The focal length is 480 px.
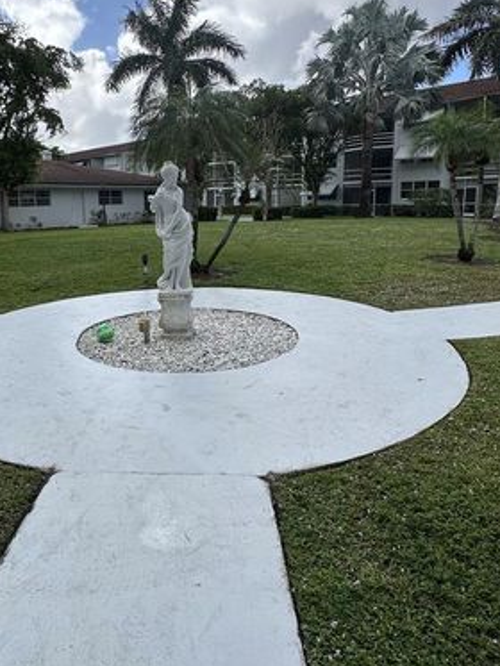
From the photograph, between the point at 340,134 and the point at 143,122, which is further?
the point at 340,134

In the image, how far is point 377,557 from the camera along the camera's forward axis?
256cm

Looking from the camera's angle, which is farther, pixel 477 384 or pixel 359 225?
pixel 359 225

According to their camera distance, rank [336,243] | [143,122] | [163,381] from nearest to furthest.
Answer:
[163,381], [143,122], [336,243]

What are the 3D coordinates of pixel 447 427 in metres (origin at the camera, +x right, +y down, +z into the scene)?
(1.41, 0.65, 3.89)

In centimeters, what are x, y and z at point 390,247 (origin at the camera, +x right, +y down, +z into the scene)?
(383, -250, 1392)

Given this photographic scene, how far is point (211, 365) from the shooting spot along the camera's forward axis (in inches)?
194

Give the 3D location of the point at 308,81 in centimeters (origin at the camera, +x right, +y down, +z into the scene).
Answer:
(326, -1444, 2651)

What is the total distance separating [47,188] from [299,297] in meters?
25.0

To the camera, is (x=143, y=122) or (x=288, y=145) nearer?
(x=143, y=122)

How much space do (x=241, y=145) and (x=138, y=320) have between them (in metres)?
3.86

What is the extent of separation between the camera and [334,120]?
90.2 ft

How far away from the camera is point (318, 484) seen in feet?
10.0

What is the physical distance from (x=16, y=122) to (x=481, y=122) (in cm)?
2103

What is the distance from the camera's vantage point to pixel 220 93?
780 centimetres

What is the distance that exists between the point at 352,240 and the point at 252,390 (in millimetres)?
12465

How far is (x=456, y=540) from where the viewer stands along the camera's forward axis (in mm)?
2739

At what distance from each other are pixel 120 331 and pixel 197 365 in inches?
59.9

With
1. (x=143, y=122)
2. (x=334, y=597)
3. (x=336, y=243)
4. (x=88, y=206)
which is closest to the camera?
(x=334, y=597)

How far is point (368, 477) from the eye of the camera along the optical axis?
10.4 ft

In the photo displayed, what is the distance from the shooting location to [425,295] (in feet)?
27.1

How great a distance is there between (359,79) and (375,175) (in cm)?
1008

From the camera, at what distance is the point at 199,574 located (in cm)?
236
